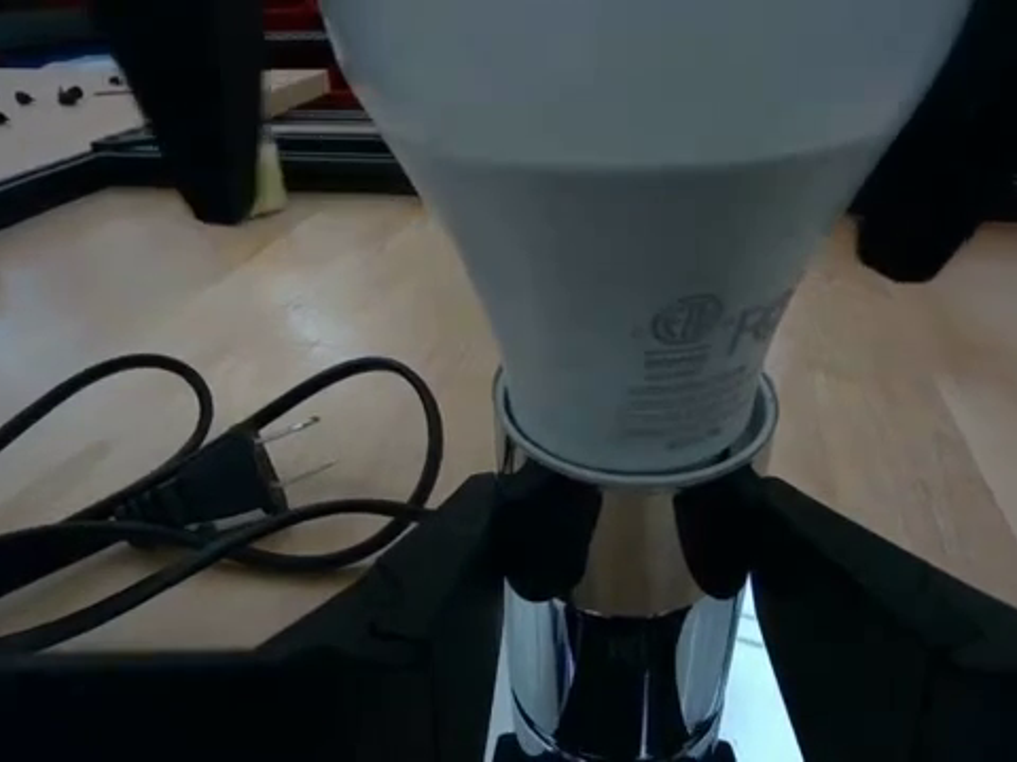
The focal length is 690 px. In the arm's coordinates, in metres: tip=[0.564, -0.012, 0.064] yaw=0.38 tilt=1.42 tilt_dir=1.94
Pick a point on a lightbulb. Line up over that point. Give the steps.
Lightbulb: at (649, 255)
Where the gripper would land: (612, 728)
Gap right in the image: about -0.003 m
Gap up in the image: about -0.030 m, ignoring height (the point only appears above the landing spot because of the viewpoint)
Image right, in the arm's axes = (cos(yaw), sin(yaw)) = (cos(0.38), sin(0.38)) = (0.929, 0.371)
Image up, in the arm's axes = (-sin(yaw), cos(yaw)) = (-0.371, 0.929)
Move = gap right * image right + gap up * image up = -0.003 * (0.929, 0.371) + (-0.030) * (-0.371, 0.929) = (0.008, -0.029) m
Target = tip + move = (0.564, -0.012) + (0.008, -0.029) = (0.572, -0.041) m
Length of the move = sqrt(0.008^2 + (-0.029)^2) = 0.030 m
Already lined up (within 0.02 m)? 0.030 >= 0.02, so no
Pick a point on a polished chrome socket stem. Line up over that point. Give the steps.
Polished chrome socket stem: at (623, 636)
Where the gripper would land: (612, 728)
Gap right in the image: about -0.002 m
Gap up in the image: about -0.019 m, ignoring height (the point only appears above the landing spot because of the viewpoint)
Image right, in the arm's axes = (cos(yaw), sin(yaw)) = (cos(0.38), sin(0.38)) = (0.929, 0.371)
Image up, in the arm's axes = (-sin(yaw), cos(yaw)) = (-0.371, 0.929)
Move = gap right * image right + gap up * image up = -0.002 * (0.929, 0.371) + (-0.019) * (-0.371, 0.929) = (0.005, -0.018) m
Target = tip + move = (0.564, -0.012) + (0.005, -0.018) = (0.569, -0.030) m
Length of the move = sqrt(0.005^2 + (-0.018)^2) = 0.019 m
Already lined up (within 0.02 m)? 0.019 < 0.02, so yes
